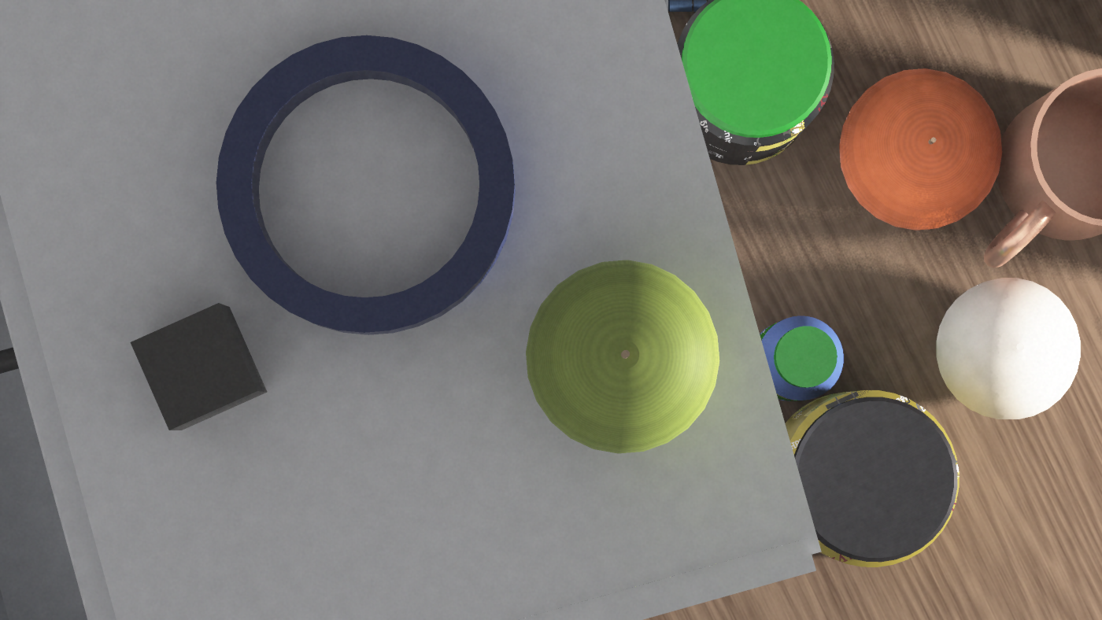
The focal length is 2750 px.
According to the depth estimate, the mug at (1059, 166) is 1.43m from the camera.
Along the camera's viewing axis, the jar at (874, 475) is 1.31m out.
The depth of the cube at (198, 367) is 0.91m.
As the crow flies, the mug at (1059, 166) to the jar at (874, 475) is 0.22m.
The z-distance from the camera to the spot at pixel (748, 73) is 1.31m.
